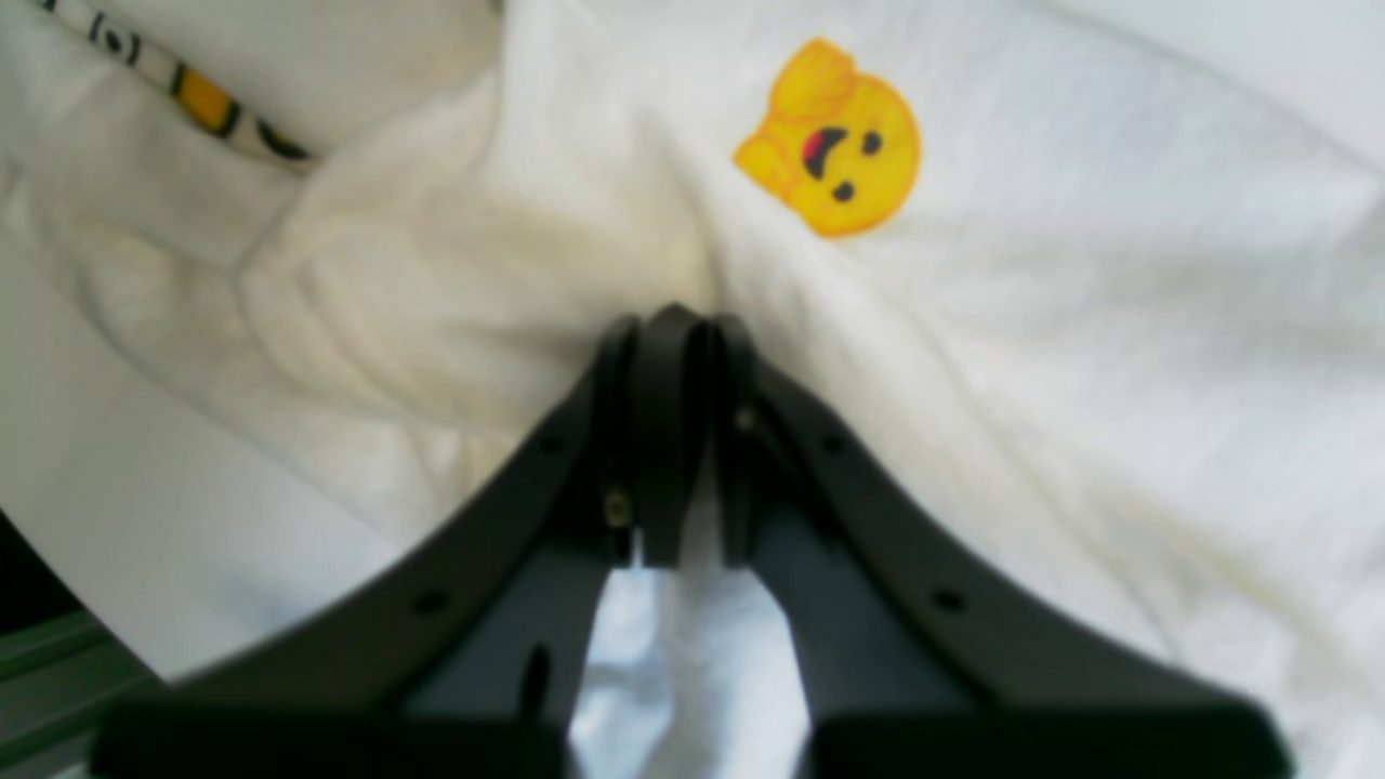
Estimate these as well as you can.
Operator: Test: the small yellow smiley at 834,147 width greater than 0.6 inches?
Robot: yes
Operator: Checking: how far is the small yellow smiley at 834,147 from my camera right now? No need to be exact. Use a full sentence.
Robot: The z-distance from the camera to the small yellow smiley at 834,147 is 0.12 metres.
